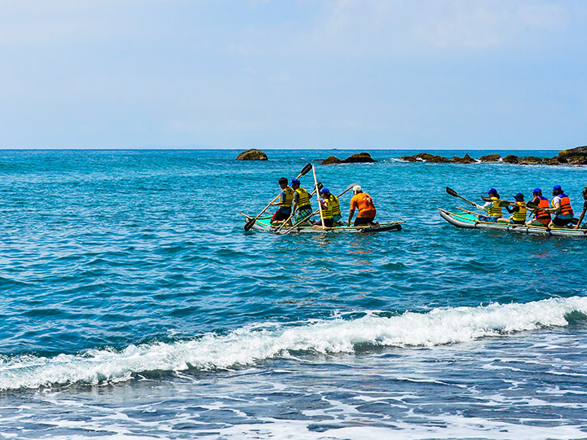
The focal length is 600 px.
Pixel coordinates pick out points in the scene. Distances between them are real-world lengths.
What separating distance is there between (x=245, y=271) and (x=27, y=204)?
2110 cm

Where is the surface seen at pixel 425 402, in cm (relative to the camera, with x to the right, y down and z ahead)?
(149, 208, 672)

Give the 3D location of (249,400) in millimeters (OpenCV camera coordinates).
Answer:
(-508, 2117, 7043)

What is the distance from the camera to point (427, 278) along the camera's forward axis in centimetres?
1396

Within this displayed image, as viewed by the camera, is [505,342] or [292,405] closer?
[292,405]

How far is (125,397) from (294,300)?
524 cm

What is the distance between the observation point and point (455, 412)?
21.0 feet

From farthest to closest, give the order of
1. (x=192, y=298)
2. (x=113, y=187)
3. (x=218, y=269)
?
(x=113, y=187)
(x=218, y=269)
(x=192, y=298)

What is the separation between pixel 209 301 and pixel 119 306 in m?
1.70

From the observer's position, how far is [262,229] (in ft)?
72.4

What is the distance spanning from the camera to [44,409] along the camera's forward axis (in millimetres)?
7061

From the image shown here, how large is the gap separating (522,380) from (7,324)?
8.37m

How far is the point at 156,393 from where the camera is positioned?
7.50 m

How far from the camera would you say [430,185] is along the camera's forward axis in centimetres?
4905

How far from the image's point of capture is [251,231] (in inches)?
878

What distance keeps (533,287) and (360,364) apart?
21.7ft

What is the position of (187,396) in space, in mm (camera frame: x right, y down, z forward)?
(-1291, 2149, 7352)

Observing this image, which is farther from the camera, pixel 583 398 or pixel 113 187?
pixel 113 187

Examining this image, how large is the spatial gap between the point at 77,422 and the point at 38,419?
495 mm

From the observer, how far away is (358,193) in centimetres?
2153

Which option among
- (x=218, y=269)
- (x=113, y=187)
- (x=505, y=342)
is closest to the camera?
(x=505, y=342)

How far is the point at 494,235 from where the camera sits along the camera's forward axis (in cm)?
2061

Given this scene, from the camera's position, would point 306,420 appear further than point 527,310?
No
